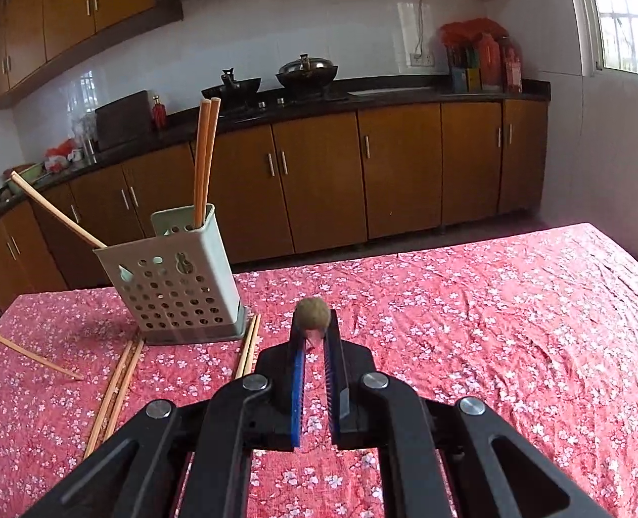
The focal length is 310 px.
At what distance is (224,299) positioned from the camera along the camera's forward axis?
30.9 cm

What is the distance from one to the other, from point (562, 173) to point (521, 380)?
1.71 meters

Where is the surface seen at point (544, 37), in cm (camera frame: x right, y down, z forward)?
(127.2, -120.3, 104.9)

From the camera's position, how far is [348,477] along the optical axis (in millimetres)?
193

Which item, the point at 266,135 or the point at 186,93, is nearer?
the point at 266,135

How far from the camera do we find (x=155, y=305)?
0.30m

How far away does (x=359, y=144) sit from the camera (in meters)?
1.33

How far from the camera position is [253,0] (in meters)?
1.33

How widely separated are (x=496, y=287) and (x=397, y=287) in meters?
0.13

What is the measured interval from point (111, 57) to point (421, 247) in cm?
224.7

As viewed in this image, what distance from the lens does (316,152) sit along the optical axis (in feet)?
4.37

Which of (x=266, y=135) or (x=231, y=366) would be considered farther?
(x=266, y=135)

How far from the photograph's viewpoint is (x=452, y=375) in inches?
10.25

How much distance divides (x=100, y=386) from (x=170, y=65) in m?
1.89

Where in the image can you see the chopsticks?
(58, 218)

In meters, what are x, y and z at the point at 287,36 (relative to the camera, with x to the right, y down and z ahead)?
(-0.181, -1.292, 1.474)

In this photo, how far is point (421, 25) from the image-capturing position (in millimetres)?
1476
